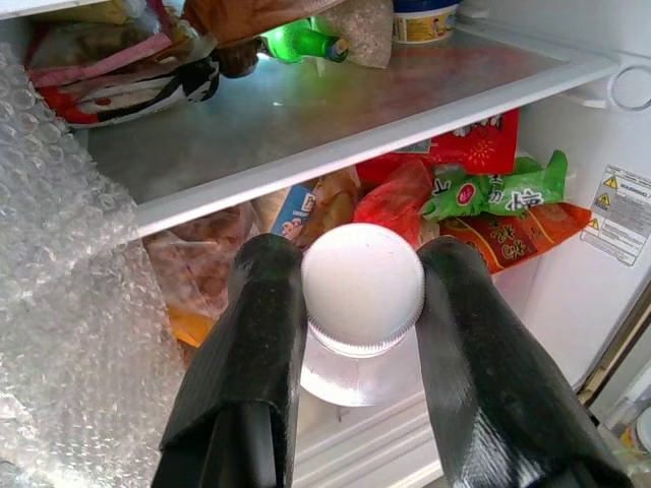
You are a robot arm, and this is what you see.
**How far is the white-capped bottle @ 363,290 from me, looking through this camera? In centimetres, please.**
9 cm

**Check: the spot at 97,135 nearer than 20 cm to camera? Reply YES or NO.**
NO

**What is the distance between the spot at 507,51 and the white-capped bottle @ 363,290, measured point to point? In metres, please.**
0.51 m

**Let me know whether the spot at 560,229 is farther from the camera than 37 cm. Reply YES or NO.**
YES

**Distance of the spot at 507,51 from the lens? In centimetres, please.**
49 cm

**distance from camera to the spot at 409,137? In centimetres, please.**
37 cm

